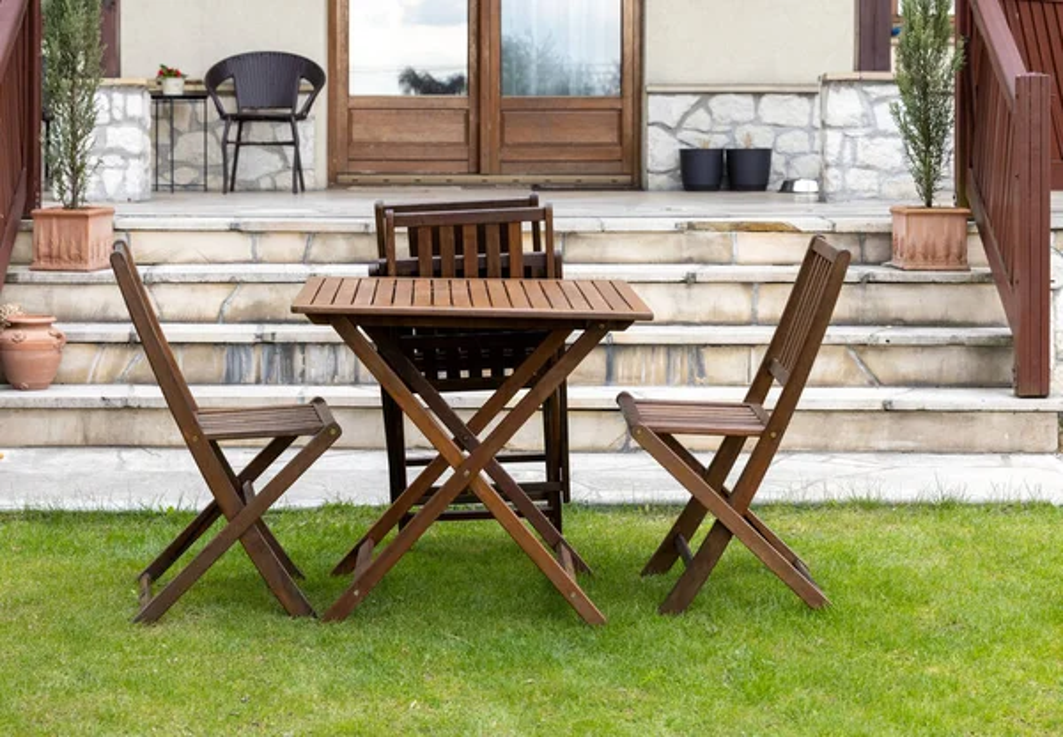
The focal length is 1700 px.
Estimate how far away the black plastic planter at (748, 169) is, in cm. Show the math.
Opposite edges: (726, 169), (770, 169)
Physical size ~ 28.7 cm
Size in pixels = 770 - 726 = 44 px
Depth = focal length * physical size / size in pixels = 1700 * 28.7 / 44 = 1108.9 cm
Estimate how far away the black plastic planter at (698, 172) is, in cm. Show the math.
Opposite edges: (679, 169), (724, 169)
Physical size ~ 29.2 cm
Size in pixels = 724 - 679 = 45 px
Depth = focal length * physical size / size in pixels = 1700 * 29.2 / 45 = 1103.1 cm
